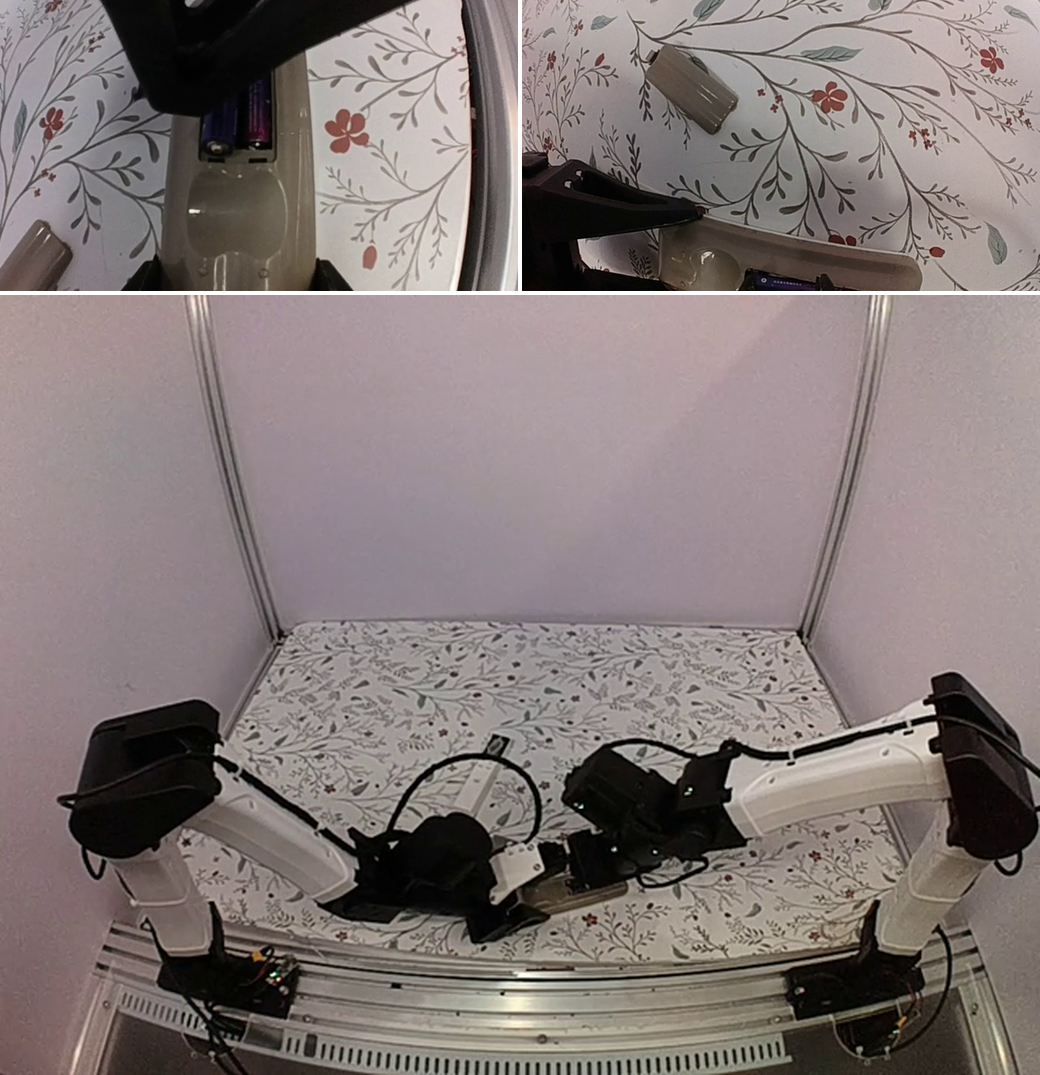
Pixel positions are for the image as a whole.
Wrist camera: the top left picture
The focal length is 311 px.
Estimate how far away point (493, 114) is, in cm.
11.6
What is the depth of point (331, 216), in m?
0.104
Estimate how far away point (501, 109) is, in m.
0.114
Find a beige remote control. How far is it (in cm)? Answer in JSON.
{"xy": [238, 224], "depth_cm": 8.5}
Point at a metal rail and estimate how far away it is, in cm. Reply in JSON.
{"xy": [503, 178], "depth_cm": 10.2}
